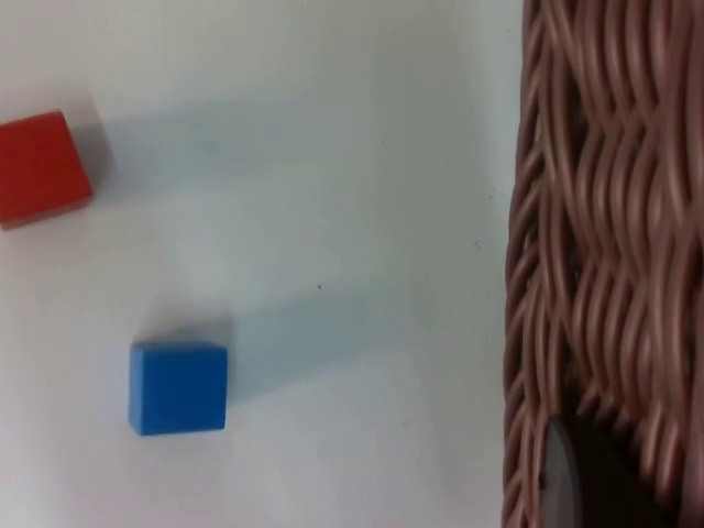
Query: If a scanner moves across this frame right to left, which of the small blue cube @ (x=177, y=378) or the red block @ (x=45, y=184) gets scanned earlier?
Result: The small blue cube.
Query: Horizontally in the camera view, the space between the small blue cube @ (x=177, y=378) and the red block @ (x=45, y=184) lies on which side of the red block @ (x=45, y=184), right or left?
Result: Right.
